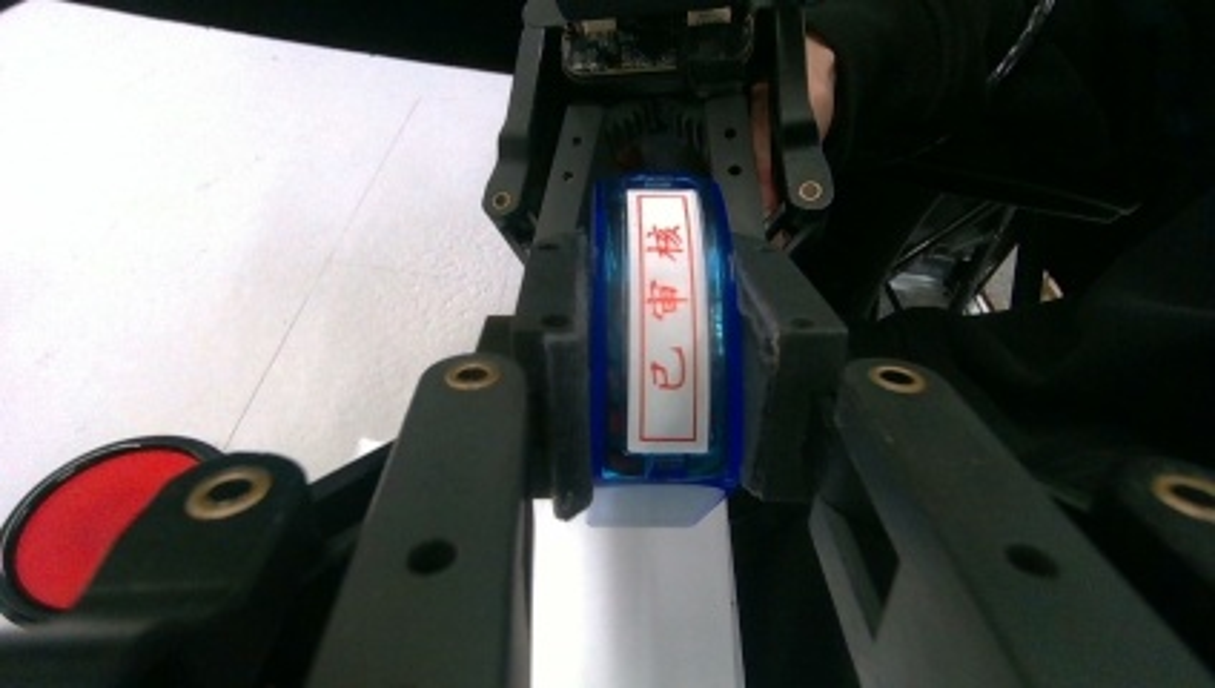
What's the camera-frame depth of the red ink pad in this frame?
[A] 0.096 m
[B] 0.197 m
B
